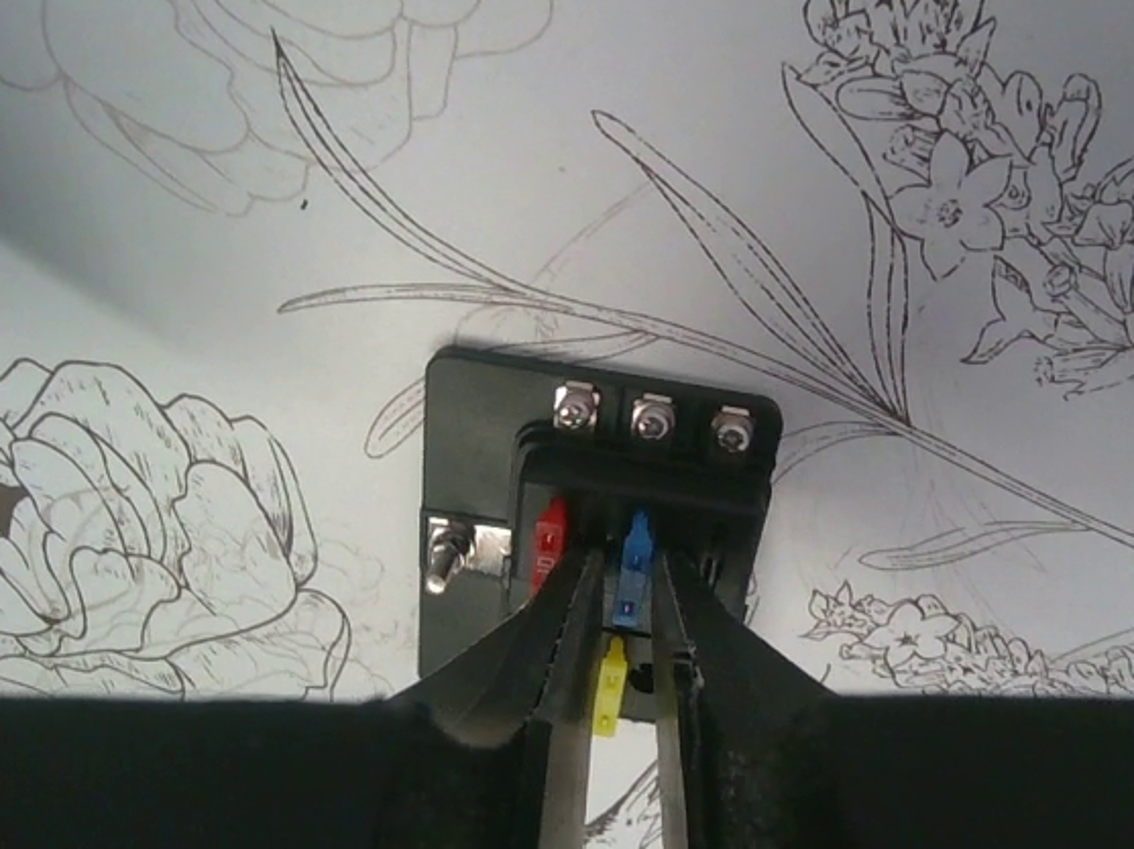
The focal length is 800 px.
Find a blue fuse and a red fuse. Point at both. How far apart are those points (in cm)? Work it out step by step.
Blue fuse: pixel (638, 548), depth ~ 15.3 cm
Red fuse: pixel (552, 528), depth ~ 15.2 cm
Gap across the image ~ 1.7 cm
Depth gap = 15.3 - 15.2 = 0.1 cm
Total distance = sqrt(gap across the image**2 + depth gap**2) = sqrt(1.7**2 + 0.1**2) = 1.7 cm
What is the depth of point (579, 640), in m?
0.101
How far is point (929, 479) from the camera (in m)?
0.164
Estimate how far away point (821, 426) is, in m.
0.161
